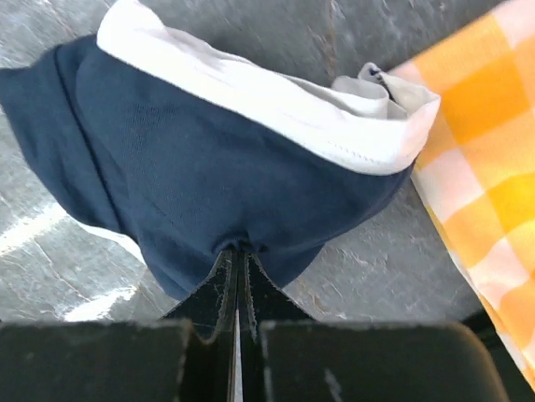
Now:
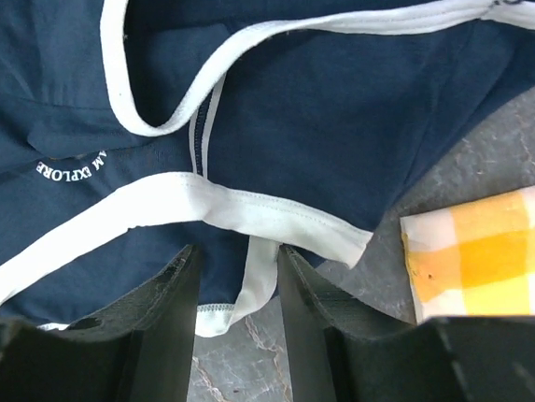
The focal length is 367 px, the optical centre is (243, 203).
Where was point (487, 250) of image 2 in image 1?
[472, 92]
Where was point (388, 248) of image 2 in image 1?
hidden
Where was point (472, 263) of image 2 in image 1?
[459, 112]
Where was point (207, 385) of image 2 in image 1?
hidden
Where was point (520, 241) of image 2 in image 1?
[509, 71]
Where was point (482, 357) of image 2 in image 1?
on the gripper
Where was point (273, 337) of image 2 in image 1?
hidden
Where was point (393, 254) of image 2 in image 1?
hidden
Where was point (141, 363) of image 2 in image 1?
on the gripper
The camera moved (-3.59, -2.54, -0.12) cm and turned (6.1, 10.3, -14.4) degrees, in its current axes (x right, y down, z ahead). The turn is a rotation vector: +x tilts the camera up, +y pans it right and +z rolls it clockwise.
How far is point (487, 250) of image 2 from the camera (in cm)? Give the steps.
Same point in image 1: (472, 92)
Lens distortion: small
Without the rotation = (472, 92) rotated by (-6.1, -10.3, 14.4) degrees = (399, 187)
Shift in x = 399 − 487 = -88 px
Pixels from centre = 399 − 243 = 156 px
Depth = (focal length × move right − pixels from centre × move ahead) ÷ shift = (367 × (-3.59) − 156 × (-0.12)) ÷ (-88) = (-1317.53 − (-18.72)) ÷ (-88) = -1298.81 ÷ (-88) = 14.8 cm
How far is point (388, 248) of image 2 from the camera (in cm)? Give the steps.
Same point in image 1: hidden, so can't triangulate
Depth by eye ≈ 15.8 cm
